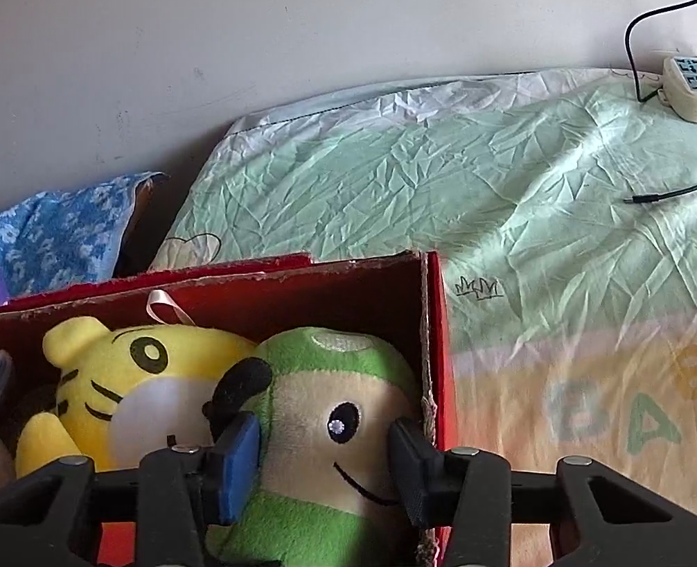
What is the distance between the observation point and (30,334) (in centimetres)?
25.3

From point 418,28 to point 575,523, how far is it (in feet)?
1.792

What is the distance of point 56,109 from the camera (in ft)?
2.078

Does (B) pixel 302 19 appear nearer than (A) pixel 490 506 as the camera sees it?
No

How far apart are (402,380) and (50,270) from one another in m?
0.524

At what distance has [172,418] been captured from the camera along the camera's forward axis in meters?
0.169

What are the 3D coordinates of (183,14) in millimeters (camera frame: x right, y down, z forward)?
(-188, -316, 525)

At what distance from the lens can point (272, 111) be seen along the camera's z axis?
58.3 centimetres

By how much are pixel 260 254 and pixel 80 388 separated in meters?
0.253

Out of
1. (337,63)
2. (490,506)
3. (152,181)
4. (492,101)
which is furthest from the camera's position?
(152,181)

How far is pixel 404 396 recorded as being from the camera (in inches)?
5.28

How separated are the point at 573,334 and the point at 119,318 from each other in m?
0.261

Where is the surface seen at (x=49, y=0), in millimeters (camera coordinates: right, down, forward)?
(-375, -367, 506)

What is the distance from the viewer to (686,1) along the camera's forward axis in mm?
416

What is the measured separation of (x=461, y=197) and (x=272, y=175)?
0.192 meters

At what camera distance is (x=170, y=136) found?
65.4 cm

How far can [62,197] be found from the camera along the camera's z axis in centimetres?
63.5

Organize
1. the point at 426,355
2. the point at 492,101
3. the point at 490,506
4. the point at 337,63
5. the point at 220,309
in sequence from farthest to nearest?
the point at 337,63, the point at 492,101, the point at 220,309, the point at 426,355, the point at 490,506

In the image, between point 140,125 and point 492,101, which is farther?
point 140,125

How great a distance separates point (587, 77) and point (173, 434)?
522 mm

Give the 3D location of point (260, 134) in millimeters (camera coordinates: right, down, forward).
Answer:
(-99, -170, 566)

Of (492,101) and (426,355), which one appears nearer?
(426,355)

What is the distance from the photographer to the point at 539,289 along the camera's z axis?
33.1 centimetres
